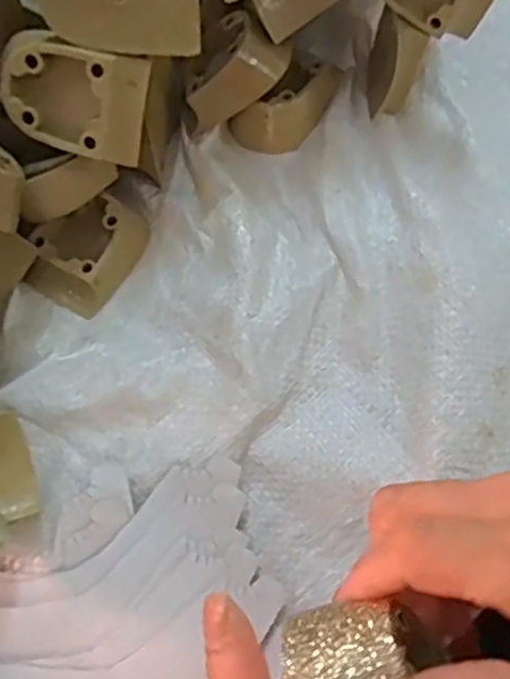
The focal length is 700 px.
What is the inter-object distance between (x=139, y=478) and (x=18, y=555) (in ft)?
0.19

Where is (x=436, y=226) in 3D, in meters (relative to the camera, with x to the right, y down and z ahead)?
(0.078, -0.048, 0.303)

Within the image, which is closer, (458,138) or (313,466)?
(313,466)

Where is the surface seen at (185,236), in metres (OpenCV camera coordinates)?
(-0.030, -0.044, 0.323)

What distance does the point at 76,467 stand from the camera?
28.4 cm

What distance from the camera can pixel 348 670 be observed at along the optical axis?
16.7 centimetres

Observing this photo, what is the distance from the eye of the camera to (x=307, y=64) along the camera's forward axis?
34.1 cm

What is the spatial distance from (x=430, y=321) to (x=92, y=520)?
6.19 inches

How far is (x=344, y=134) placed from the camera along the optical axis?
0.34 meters

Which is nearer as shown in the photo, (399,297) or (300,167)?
(399,297)

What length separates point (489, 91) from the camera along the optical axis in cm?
34.8

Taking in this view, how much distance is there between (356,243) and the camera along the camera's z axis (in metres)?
0.31

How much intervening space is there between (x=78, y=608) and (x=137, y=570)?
0.084 feet

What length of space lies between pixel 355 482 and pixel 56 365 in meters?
0.13

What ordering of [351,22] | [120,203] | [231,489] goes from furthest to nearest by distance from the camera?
[351,22] > [120,203] > [231,489]

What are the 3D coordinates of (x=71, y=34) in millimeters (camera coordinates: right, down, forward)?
(-66, -109, 276)

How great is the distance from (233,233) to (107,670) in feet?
0.60

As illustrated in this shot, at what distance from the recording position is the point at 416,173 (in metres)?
0.32

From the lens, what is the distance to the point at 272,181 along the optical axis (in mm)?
334

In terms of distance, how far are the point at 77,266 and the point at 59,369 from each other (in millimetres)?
47

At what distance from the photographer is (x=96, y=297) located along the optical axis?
31.2cm

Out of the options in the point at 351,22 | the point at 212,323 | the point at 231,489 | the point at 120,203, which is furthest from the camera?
the point at 351,22

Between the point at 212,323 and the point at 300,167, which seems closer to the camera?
the point at 212,323
